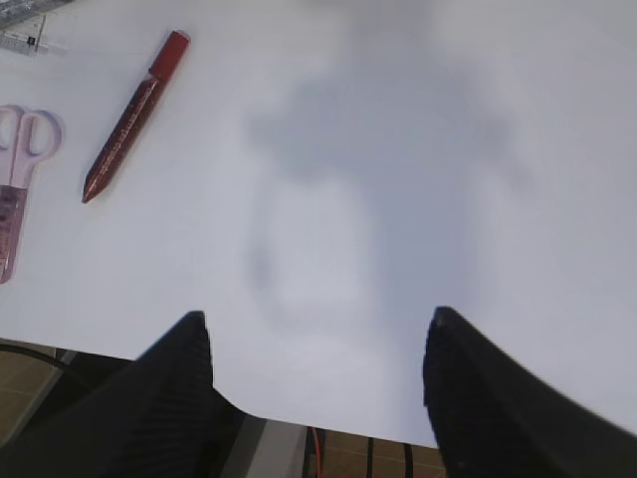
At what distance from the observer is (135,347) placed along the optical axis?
13.48 inches

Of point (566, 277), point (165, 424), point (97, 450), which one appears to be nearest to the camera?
point (97, 450)

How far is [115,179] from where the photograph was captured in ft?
1.112

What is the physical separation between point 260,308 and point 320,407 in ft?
0.261

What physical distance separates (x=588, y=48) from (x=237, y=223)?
0.257m

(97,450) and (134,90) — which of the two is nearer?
(97,450)

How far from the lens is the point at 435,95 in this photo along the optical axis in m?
0.324

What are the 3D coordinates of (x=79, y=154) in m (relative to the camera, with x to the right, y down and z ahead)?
(-0.167, -0.045, 0.340)

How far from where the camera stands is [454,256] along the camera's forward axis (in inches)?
12.86

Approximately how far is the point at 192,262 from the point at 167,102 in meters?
0.111

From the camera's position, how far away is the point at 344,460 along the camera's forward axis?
3.439ft

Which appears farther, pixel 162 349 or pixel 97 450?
pixel 162 349

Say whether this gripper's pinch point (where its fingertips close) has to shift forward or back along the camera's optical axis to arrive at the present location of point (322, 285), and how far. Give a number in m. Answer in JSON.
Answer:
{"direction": "forward", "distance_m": 0.212}

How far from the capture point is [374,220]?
32.9 cm

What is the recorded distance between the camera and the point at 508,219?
1.062 ft

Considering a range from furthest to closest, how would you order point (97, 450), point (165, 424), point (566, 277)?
point (566, 277), point (165, 424), point (97, 450)

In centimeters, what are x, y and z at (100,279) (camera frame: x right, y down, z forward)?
(-15.4, 4.1, 34.2)

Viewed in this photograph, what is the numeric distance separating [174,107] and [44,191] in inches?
4.29

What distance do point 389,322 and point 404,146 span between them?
0.388 ft

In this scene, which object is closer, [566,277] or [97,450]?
[97,450]

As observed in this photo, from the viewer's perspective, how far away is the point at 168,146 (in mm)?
336

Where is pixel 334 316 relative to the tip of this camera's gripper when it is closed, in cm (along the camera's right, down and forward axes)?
(1.1, 4.0, 21.2)

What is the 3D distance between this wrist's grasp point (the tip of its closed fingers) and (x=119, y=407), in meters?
0.053

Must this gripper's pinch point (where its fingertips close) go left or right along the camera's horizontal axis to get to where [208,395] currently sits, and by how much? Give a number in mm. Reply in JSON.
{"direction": "left", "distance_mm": 25}

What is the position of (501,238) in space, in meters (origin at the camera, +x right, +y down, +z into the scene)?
(0.119, 0.012, 0.324)

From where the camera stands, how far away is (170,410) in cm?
9.0

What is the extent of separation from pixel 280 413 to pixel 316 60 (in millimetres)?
242
